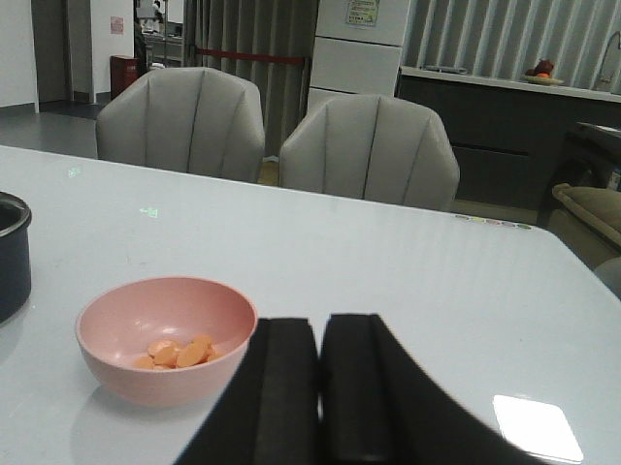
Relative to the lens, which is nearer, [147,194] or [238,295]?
[238,295]

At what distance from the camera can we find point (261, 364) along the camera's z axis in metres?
0.095

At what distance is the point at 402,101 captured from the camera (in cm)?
133.2

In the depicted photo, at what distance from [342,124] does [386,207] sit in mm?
495

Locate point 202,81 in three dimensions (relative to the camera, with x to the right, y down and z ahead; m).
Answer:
(-0.312, -0.410, 1.410)

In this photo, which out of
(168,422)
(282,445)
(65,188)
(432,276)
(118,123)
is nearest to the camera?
(282,445)

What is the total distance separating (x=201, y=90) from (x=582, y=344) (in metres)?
1.195

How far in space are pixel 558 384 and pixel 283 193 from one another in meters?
0.573

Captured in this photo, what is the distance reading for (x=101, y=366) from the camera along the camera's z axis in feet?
1.053

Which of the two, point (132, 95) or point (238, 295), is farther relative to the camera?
point (132, 95)

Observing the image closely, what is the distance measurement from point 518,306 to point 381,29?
2.641 metres

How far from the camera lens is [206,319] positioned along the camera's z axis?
0.430 meters

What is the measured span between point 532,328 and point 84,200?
2.134 ft

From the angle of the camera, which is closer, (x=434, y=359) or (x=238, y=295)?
(x=238, y=295)

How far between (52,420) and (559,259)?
0.700 metres

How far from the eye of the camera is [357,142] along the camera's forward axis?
1325mm

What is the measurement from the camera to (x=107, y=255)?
1.915 feet

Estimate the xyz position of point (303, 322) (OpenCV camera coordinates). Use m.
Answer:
(-0.001, 0.024, 0.113)

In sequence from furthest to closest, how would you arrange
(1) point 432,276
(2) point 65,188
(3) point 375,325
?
(2) point 65,188 > (1) point 432,276 > (3) point 375,325

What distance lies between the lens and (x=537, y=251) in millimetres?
762

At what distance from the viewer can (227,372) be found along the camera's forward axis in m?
0.345

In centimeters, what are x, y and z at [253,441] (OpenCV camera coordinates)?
(-0.8, 3.4, 7.4)

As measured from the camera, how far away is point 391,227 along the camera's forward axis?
0.794 m
